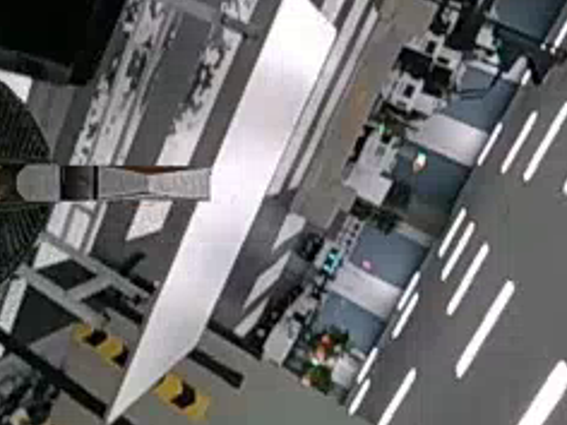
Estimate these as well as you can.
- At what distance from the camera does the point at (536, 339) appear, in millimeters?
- 4872 mm.
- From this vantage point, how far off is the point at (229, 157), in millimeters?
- 1223 mm.
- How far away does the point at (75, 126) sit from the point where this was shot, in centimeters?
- 184.0 cm.
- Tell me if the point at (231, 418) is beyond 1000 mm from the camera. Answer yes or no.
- Yes.
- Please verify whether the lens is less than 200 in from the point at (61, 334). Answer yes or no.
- Yes.
